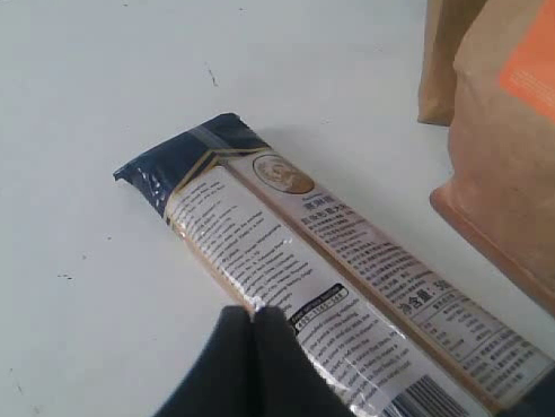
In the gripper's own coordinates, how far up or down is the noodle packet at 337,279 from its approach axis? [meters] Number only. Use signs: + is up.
-0.059

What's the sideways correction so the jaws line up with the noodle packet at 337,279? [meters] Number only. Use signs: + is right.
0.043

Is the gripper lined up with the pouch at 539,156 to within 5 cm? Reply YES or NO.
NO

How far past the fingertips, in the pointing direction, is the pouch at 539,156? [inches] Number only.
5.4

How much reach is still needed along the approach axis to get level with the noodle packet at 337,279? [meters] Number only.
0.138

